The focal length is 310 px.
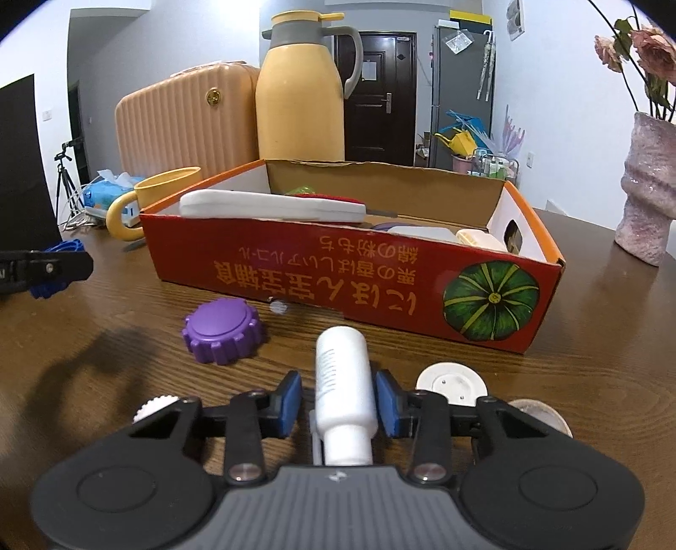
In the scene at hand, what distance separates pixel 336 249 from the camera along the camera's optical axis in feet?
0.607

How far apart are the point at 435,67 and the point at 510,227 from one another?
2813mm

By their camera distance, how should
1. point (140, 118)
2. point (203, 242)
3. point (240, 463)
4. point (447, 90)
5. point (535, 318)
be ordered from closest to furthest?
point (240, 463) → point (535, 318) → point (203, 242) → point (140, 118) → point (447, 90)

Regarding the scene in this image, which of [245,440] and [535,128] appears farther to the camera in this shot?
[535,128]

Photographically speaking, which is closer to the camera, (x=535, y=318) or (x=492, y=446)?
(x=492, y=446)

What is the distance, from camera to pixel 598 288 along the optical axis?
0.844 feet

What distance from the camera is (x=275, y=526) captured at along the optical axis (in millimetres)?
42

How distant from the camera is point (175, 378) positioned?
17.5cm

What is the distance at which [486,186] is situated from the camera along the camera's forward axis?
32.5cm

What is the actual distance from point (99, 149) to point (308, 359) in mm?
4439

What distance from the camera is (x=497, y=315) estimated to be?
0.572 feet

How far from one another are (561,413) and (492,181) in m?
0.278

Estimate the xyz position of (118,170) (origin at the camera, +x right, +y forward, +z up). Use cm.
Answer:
(-266.7, 286.1, 163.8)

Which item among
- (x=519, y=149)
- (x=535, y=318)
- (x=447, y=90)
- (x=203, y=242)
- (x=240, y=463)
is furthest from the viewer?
(x=447, y=90)

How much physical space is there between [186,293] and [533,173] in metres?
1.751

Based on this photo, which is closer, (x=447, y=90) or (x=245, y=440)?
(x=245, y=440)

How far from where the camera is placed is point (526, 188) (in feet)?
4.770

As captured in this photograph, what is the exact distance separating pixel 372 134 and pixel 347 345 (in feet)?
14.955

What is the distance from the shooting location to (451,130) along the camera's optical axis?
225.3 cm

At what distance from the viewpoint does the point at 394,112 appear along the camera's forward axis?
12.140 feet

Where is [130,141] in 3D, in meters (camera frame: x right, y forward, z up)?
(-0.397, 0.440, 0.313)

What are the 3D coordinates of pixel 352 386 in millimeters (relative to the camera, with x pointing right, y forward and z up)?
(5, 125, -32)

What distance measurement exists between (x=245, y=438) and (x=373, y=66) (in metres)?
4.770
